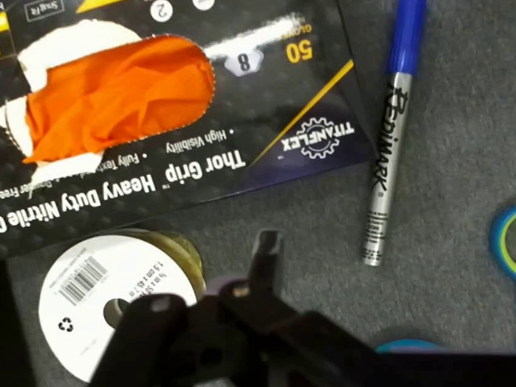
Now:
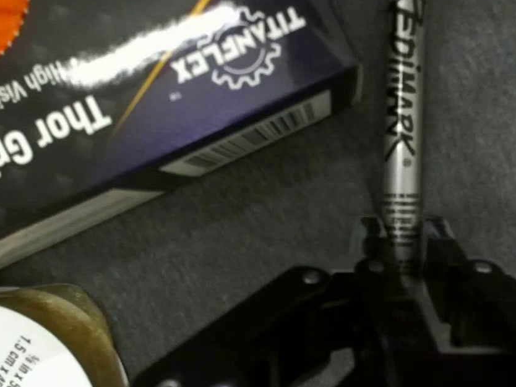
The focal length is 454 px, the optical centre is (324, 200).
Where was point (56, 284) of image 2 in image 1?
[172, 232]
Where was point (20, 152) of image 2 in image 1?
[195, 172]
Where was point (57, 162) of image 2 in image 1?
[214, 180]
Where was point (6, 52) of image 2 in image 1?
[197, 120]
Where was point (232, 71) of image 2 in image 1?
[312, 149]
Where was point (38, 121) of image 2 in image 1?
[208, 158]
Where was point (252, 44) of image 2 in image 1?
[325, 137]
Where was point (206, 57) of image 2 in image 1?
[300, 140]
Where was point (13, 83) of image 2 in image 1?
[198, 137]
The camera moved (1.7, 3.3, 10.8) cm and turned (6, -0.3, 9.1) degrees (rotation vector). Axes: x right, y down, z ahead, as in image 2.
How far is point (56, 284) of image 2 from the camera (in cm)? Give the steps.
Match in image 1: (172, 232)
Lens distortion: small
Corrected for the turn = (172, 232) rotated by (-6, 0.3, -9.1) degrees = (183, 304)
Parallax in x = 183 − 56 = 127 px
Pixels from centre = 183 − 324 = -141 px
Depth = (focal length × move right − pixels from centre × move ahead) / parallax = (454 × 1.7 − (-141) × 10.8) / 127 = (771.8 − (-1522.8)) / 127 = 2294.6 / 127 = 18.1 cm
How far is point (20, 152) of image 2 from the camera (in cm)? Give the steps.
Match in image 1: (195, 172)
Lens distortion: small
Corrected for the turn = (195, 172) rotated by (-6, 0.3, -9.1) degrees = (198, 240)
Parallax in x = 198 − 20 = 178 px
Pixels from centre = 198 − 324 = -126 px
Depth = (focal length × move right − pixels from centre × move ahead) / parallax = (454 × 1.7 − (-126) × 10.8) / 178 = (771.8 − (-1360.8)) / 178 = 2132.6 / 178 = 12.0 cm
